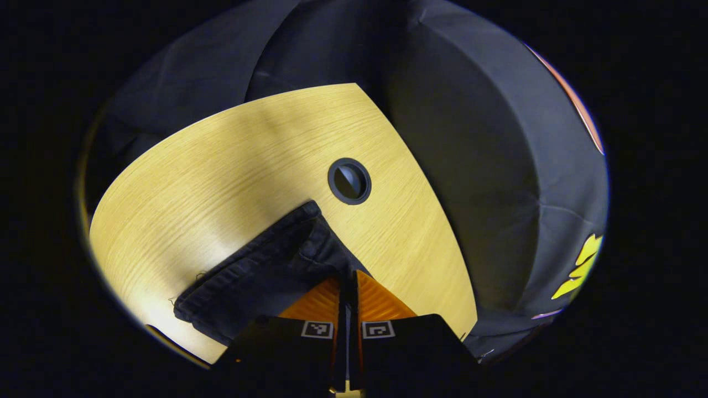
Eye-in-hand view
Operator: Say the depth of point (471, 248). [meters]
Robot: 0.322 meters.
Operator: Need depth of the dark jeans near (259, 273) from the camera. [meters]
Robot: 0.118 meters.
Operator: What's the 3D distance point (488, 151) to point (233, 215) (meters)?
Robot: 0.324 meters.
Operator: Pick the nearer of the wooden table near (220, 160) and point (348, 109).
Robot: The wooden table near (220, 160).
